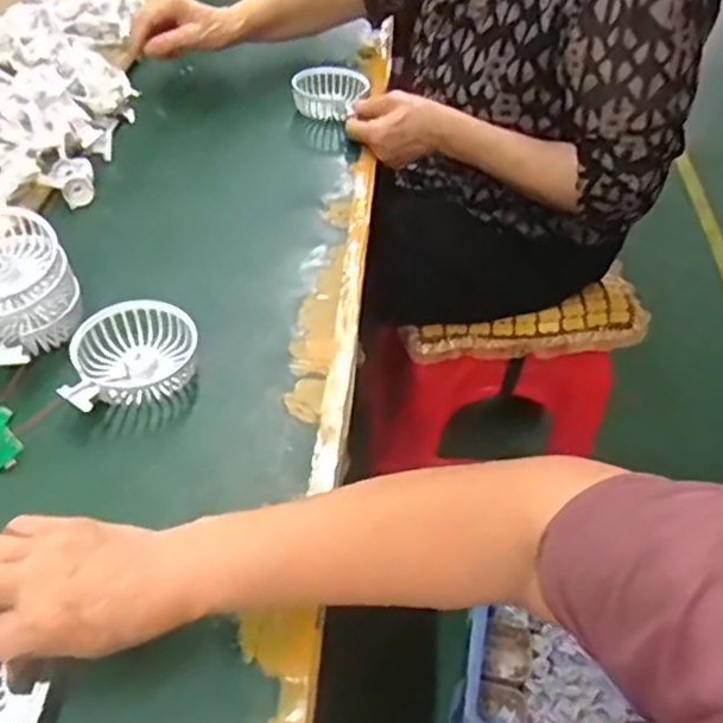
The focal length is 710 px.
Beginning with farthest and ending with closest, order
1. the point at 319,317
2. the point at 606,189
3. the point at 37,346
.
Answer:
the point at 606,189
the point at 319,317
the point at 37,346

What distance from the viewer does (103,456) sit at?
512mm

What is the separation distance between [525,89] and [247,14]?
1.198 feet

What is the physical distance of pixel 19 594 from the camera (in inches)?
13.71

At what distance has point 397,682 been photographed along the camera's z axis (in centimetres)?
120.2

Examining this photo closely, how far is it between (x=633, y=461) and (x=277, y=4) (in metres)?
1.440

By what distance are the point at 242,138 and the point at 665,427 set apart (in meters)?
1.451

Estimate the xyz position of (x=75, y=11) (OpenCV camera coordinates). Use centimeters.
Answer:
(-37.4, -45.9, 94.7)

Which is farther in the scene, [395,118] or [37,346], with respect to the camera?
[395,118]

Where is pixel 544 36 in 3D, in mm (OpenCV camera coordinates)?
(184, -326, 712)

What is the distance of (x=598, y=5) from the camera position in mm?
667

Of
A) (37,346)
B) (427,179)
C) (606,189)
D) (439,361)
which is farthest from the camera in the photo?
(439,361)

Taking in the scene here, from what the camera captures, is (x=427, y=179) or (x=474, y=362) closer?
(x=427, y=179)

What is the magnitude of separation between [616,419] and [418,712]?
0.973 m

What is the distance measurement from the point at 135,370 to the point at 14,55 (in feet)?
1.702

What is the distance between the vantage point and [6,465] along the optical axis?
0.482 m

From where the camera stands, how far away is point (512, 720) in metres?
1.038

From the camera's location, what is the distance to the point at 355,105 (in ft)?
2.684

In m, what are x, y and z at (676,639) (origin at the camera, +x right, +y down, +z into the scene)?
(0.117, 0.103, 0.259)

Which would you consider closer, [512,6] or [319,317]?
[319,317]

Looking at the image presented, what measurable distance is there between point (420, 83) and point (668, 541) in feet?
2.500

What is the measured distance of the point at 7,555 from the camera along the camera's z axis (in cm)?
36.0

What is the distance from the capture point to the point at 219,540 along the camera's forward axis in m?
0.377
